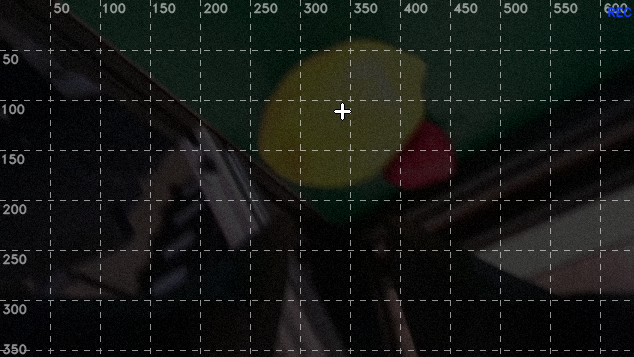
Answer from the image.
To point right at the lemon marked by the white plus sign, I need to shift 0 cm to the left and 4 cm up.
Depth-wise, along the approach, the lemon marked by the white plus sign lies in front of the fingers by 3 cm.
